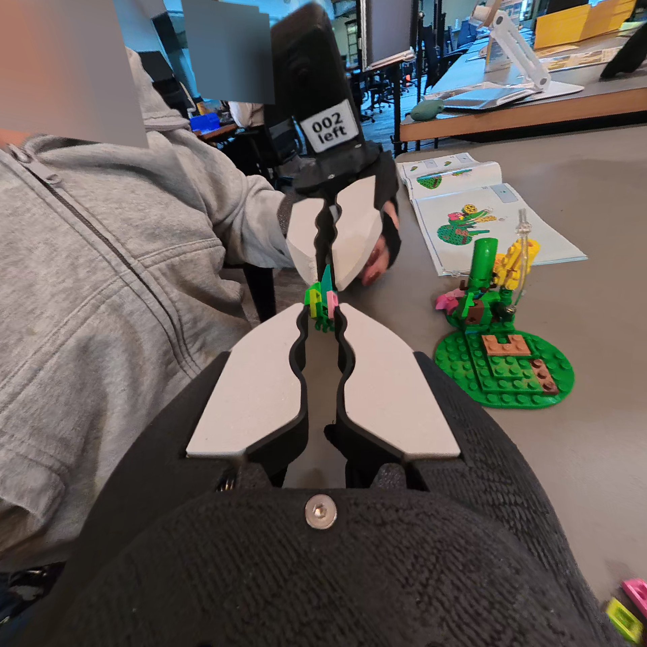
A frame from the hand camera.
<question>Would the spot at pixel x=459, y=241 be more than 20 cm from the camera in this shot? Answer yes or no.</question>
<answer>yes</answer>
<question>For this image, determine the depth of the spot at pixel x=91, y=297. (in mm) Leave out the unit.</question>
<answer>176</answer>
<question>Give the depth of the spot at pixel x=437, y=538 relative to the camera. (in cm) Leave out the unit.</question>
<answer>4.6</answer>
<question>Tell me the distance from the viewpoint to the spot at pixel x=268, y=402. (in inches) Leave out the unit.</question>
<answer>3.0</answer>
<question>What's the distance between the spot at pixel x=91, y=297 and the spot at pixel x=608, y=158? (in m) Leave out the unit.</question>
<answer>0.622</answer>
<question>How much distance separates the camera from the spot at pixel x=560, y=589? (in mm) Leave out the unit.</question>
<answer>44</answer>
